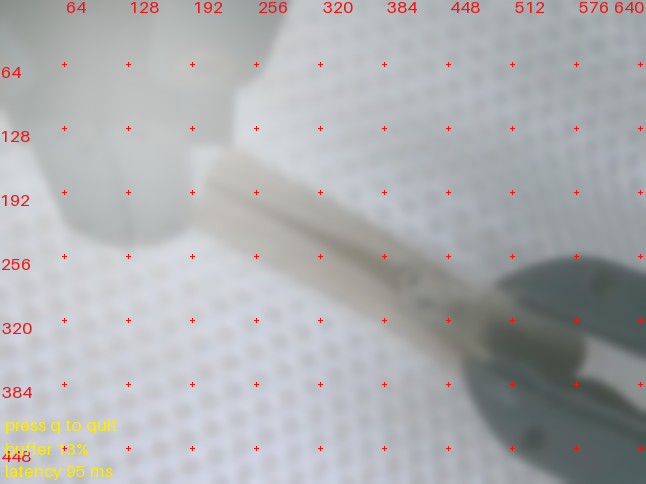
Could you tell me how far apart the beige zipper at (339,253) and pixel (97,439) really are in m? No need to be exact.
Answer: 0.05 metres
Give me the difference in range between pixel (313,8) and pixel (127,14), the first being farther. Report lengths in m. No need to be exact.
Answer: 0.03 metres
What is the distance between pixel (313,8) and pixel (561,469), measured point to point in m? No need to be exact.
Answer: 0.07 metres
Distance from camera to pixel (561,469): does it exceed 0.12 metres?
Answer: no
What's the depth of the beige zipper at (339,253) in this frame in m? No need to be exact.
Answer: 0.12 metres
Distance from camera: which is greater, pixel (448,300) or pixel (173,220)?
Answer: pixel (448,300)
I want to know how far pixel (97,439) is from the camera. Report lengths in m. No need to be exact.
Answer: 0.11 metres
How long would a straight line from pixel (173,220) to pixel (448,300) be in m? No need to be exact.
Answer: 0.06 metres
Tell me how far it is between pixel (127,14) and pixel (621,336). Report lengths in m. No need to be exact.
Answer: 0.07 metres
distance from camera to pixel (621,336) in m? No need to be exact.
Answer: 0.09 metres
